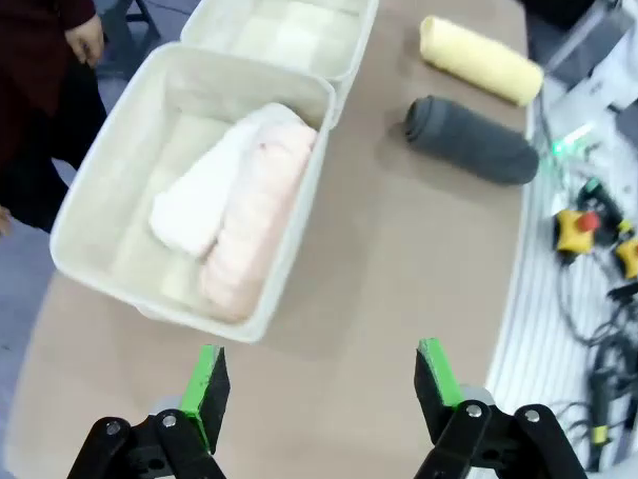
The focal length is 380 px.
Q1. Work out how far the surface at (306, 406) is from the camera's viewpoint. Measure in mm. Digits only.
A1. 417

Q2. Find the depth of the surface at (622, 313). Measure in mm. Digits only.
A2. 669

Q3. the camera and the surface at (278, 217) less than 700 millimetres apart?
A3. yes

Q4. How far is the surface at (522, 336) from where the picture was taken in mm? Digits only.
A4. 626

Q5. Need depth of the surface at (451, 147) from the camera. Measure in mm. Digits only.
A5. 484

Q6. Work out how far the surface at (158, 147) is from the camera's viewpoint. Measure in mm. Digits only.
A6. 460

